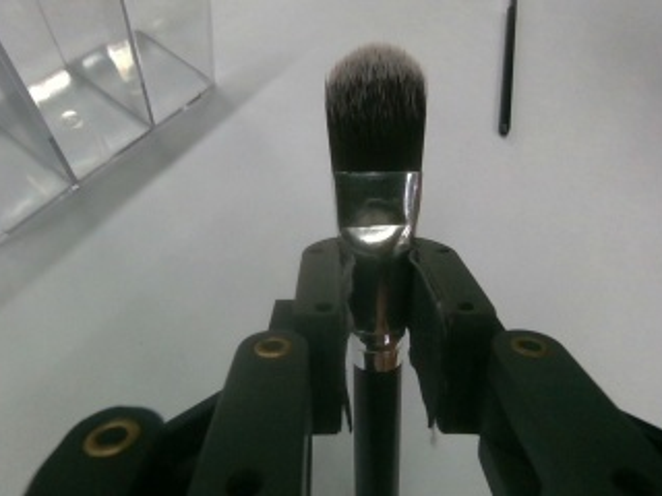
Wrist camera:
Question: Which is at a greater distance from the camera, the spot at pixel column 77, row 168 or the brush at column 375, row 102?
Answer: The spot at pixel column 77, row 168

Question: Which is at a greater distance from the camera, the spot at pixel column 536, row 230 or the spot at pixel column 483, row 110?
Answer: The spot at pixel column 483, row 110

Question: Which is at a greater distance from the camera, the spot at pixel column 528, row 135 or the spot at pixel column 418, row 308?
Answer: The spot at pixel column 528, row 135

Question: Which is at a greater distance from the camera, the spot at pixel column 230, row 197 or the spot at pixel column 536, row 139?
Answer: The spot at pixel column 536, row 139

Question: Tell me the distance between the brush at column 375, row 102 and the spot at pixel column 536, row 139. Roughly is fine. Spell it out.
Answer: One hundred ninety-seven millimetres

